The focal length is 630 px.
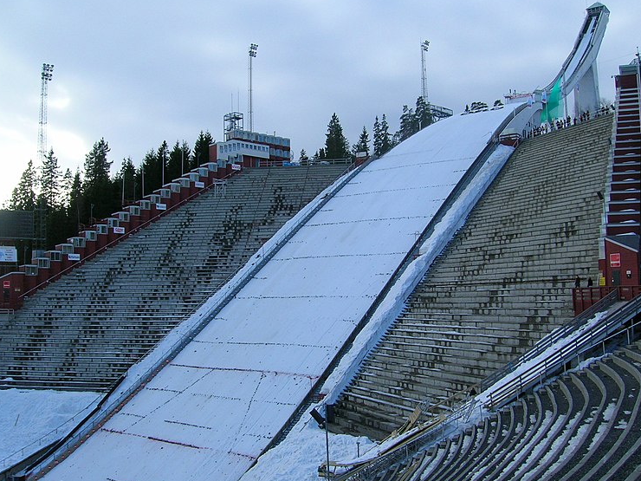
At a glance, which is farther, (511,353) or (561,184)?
(561,184)

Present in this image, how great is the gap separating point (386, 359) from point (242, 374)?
15.4 ft

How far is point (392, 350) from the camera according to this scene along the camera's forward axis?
59.6 feet

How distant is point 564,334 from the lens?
14.0 m

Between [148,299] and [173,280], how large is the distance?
1.69m

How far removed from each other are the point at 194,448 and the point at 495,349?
27.3ft

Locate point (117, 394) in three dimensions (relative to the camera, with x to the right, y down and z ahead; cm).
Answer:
(-700, 531, 2171)

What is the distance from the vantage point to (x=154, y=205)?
124 ft

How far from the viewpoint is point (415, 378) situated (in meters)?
16.4

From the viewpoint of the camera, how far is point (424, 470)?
34.5 ft

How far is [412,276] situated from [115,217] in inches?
915

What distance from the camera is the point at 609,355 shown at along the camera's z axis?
12459mm

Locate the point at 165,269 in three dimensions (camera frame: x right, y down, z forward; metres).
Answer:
(-7.55, 1.43, 30.68)

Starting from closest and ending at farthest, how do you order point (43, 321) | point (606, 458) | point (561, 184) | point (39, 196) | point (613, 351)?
1. point (606, 458)
2. point (613, 351)
3. point (561, 184)
4. point (43, 321)
5. point (39, 196)

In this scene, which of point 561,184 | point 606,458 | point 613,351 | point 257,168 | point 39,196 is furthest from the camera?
point 39,196

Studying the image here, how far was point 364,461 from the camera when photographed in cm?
1178

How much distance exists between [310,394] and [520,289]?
6688 mm

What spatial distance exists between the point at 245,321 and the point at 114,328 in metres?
6.93

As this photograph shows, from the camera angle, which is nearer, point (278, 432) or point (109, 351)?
point (278, 432)

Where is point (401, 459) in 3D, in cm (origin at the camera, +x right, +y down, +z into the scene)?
(151, 408, 1172)

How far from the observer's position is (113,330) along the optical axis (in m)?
26.5

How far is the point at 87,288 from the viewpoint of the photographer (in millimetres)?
30694

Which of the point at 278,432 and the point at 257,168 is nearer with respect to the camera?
the point at 278,432
